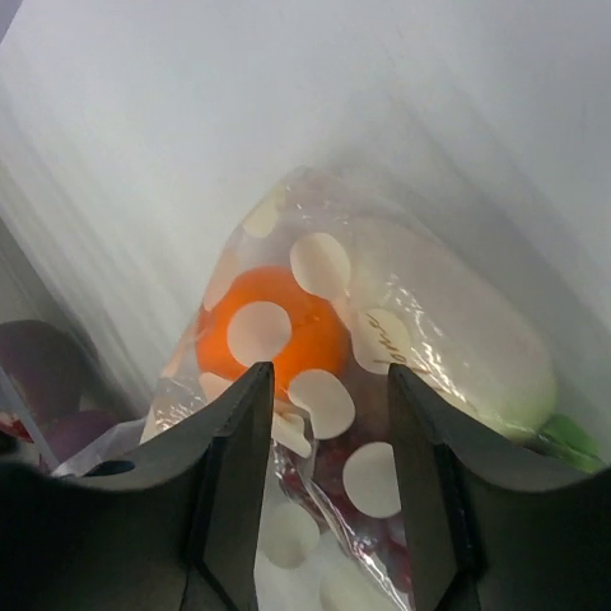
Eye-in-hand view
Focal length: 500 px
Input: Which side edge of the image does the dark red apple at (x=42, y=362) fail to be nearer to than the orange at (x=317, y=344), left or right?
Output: right
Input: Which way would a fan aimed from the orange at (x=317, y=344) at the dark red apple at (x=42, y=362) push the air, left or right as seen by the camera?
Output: left
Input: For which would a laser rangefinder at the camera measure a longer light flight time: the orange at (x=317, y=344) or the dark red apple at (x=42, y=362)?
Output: the dark red apple
